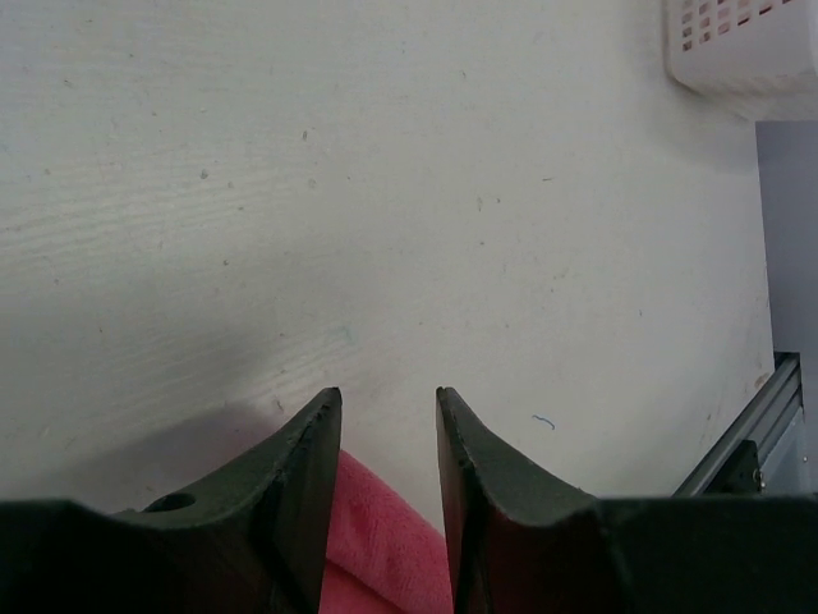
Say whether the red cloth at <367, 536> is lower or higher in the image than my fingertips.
The red cloth at <367, 536> is lower in the image.

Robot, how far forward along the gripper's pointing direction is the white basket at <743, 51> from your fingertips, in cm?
That'd be 27.8 cm.

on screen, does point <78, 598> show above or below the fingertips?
Point <78, 598> appears below the fingertips in the photo.

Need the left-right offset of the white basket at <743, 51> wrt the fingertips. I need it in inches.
It's 9.3 in right.

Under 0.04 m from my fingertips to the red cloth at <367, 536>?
No

